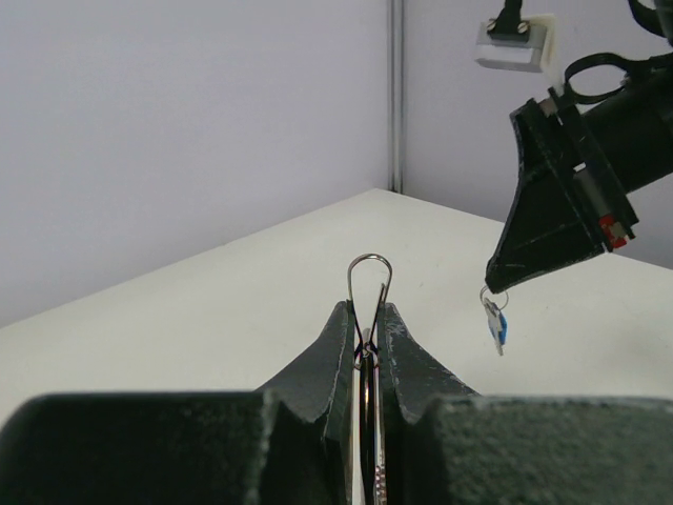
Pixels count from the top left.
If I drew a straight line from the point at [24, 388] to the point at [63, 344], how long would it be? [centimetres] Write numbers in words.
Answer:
Eight centimetres.
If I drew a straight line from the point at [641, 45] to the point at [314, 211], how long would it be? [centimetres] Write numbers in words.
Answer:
Sixty-four centimetres.
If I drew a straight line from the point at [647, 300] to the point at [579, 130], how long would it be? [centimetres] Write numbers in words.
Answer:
Forty-eight centimetres.
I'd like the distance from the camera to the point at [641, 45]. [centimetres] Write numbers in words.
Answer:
Sixty-three centimetres.
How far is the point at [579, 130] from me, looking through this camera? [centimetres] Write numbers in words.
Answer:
Twenty-four centimetres.
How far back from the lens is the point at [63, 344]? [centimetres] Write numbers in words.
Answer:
Sixty-one centimetres.
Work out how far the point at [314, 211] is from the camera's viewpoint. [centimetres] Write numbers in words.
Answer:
Ninety-seven centimetres.
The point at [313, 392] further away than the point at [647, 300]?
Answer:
Nope.
